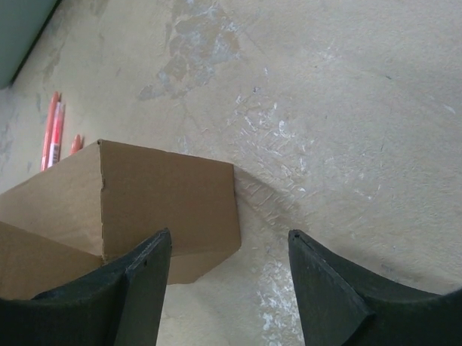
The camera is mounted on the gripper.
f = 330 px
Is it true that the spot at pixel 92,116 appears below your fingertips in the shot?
no
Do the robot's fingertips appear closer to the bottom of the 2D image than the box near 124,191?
yes
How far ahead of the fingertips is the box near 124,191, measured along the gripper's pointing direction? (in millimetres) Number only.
19
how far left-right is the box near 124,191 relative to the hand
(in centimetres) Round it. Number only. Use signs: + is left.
+5
